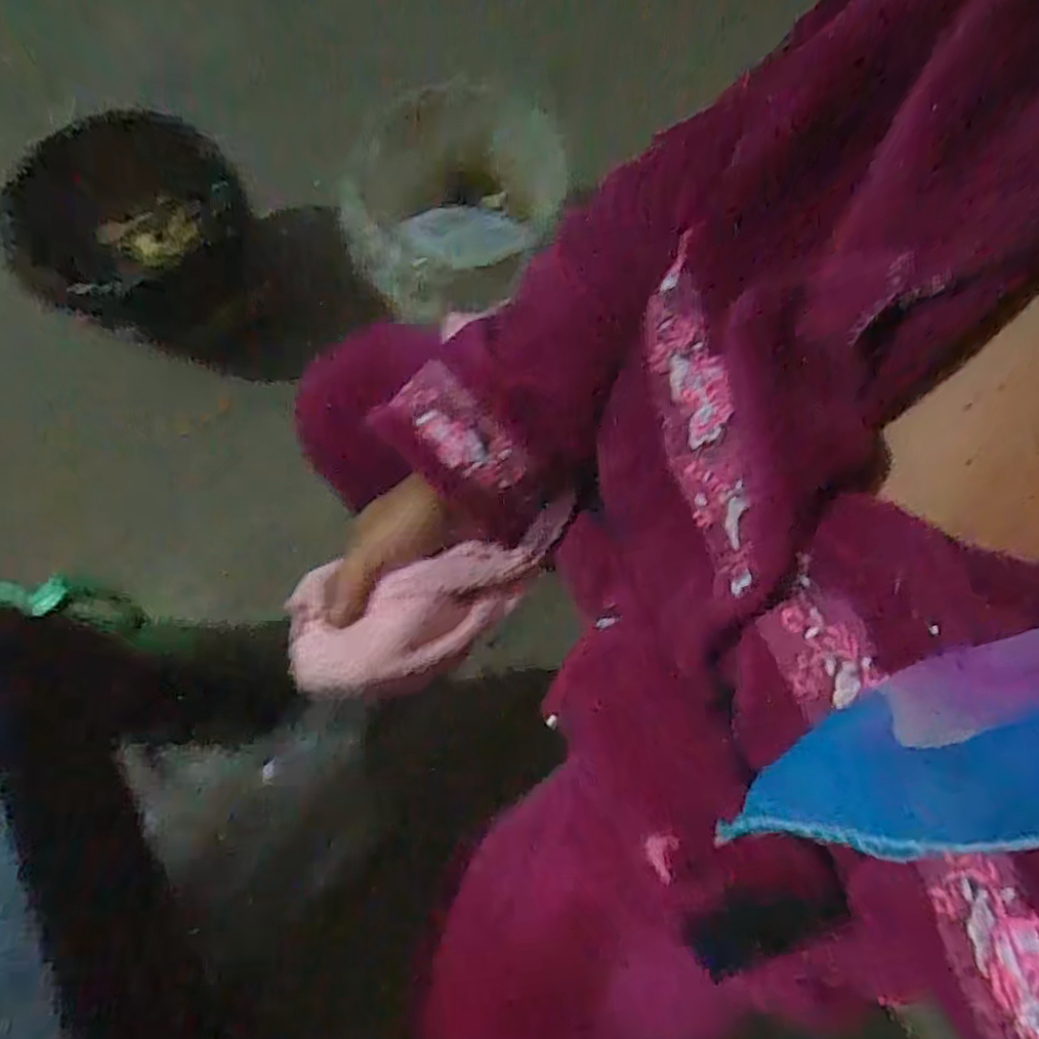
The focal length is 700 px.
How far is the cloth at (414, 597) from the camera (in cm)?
44.2
